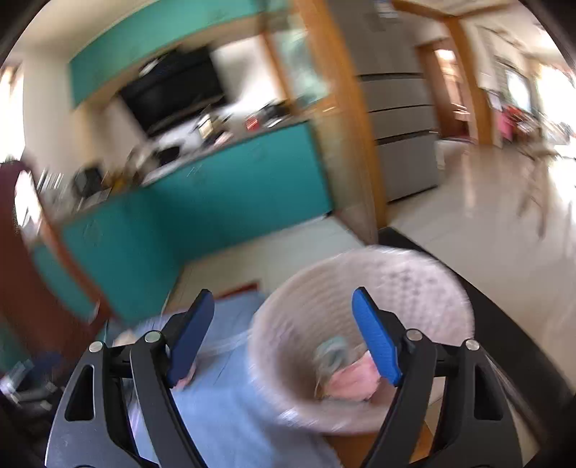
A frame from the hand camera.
Question: From where this photo was taken, how far away is pixel column 154, row 287 in feet?
Answer: 3.8 ft

Question: Find which of pixel column 388, row 118 and pixel column 331, row 122 lies farther from the camera.
Answer: pixel column 388, row 118

Question: So how far away from us is pixel column 277, row 178 in this picture in feet?
Answer: 5.0 ft

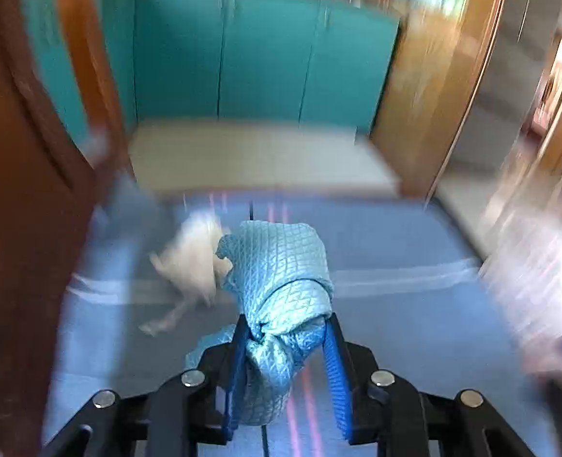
Question: From where this photo was taken, how far away is pixel column 445, row 107 in feet?
Answer: 3.3 ft

Question: Find which of pixel column 77, row 312 and pixel column 484, row 321 lies farther from the camera.
Answer: pixel column 484, row 321

Question: So how far away from us is pixel column 202, row 175 in this picture in feet?
Answer: 3.7 ft

